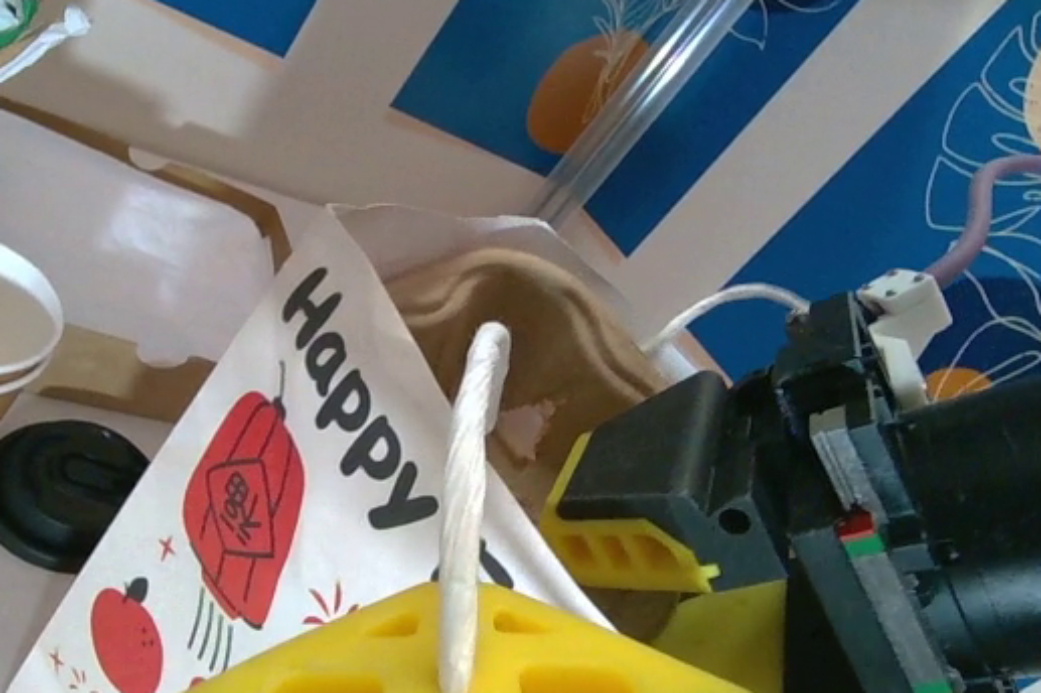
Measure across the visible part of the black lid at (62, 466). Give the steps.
Real size ~ 7.6 cm
Edges: (9, 548), (91, 423)
Size in pixels = sqrt((91 - 9)**2 + (548 - 423)**2) = 149 px
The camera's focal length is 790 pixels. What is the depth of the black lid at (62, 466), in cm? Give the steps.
Distance from the camera = focal length * real size / size in pixels = 790 * 7.6 / 149 = 40.3 cm
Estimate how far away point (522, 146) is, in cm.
90.6
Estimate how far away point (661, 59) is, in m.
0.884
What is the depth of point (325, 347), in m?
0.190
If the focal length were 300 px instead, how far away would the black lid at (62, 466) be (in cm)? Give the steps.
Distance from the camera = focal length * real size / size in pixels = 300 * 7.6 / 149 = 15.3 cm
